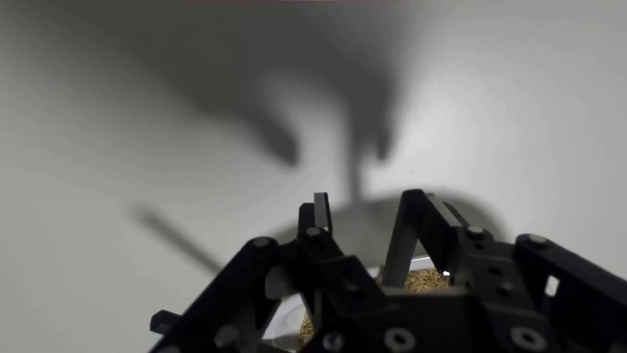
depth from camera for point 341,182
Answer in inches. Around 7.8 in.
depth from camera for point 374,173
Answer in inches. Around 7.8 in.
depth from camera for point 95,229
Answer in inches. Around 8.2 in.
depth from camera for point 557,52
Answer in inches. Around 6.6 in.
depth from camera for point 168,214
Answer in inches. Around 8.1 in.
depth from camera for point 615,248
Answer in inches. Around 9.4 in.
